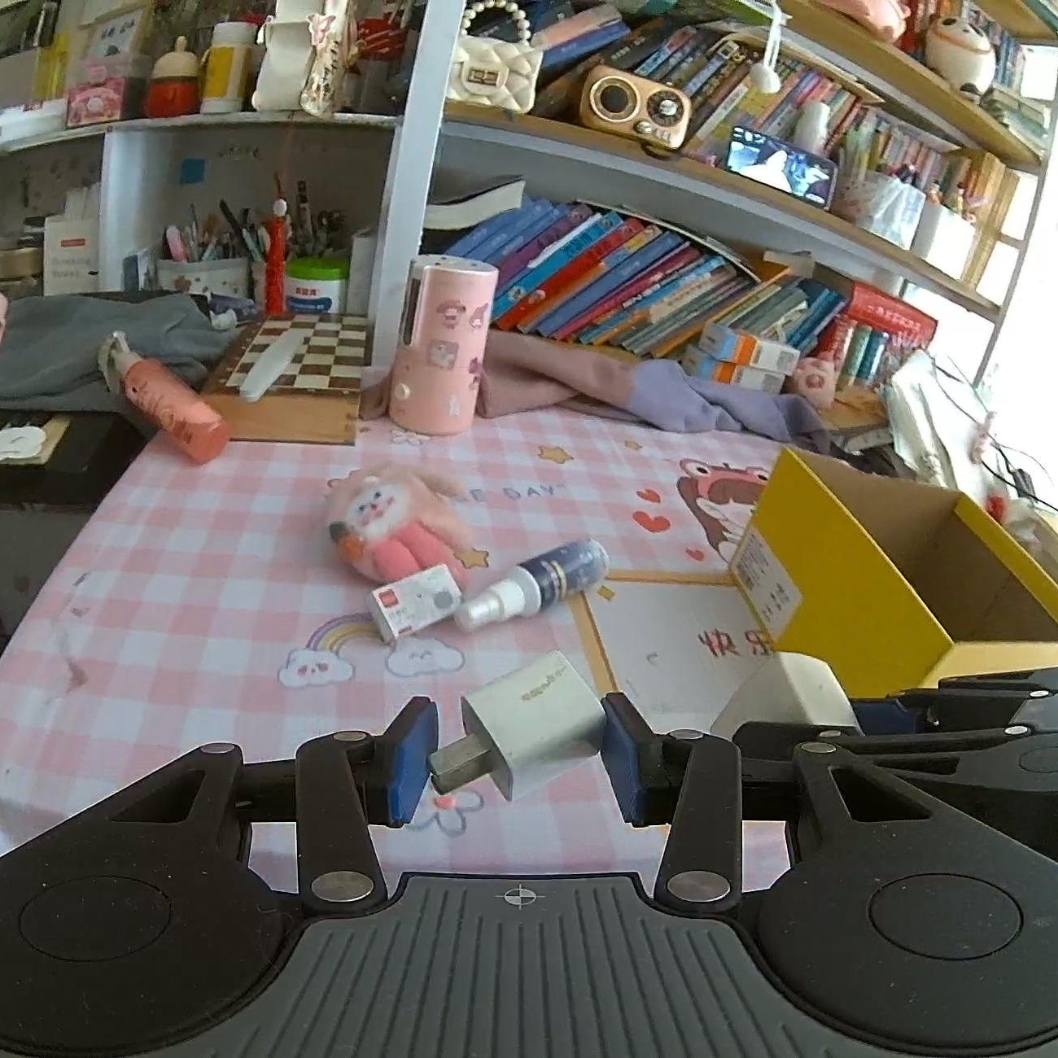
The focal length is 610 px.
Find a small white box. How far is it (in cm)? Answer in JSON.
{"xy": [427, 596], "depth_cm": 35.1}
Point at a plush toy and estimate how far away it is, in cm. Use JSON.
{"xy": [391, 516], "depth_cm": 37.0}
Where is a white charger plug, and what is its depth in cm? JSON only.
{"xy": [535, 721], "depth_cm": 13.0}
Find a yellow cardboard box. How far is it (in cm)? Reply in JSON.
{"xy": [897, 582], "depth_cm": 29.5}
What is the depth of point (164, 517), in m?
0.39
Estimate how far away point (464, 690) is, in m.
0.33
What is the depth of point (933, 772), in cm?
11.5
